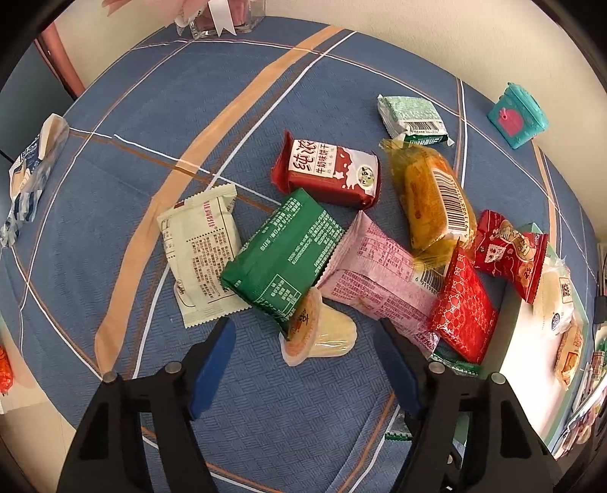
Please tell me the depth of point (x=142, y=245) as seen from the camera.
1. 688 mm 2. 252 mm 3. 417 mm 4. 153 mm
4.
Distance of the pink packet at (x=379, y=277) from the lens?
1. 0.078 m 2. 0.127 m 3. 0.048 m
2.
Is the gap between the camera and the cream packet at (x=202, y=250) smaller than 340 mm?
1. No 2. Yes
2.
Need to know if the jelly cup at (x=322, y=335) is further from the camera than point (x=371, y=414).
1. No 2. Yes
1.
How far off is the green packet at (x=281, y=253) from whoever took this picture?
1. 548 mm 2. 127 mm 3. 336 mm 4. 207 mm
2.
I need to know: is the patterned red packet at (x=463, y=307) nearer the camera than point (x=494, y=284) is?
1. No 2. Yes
2.
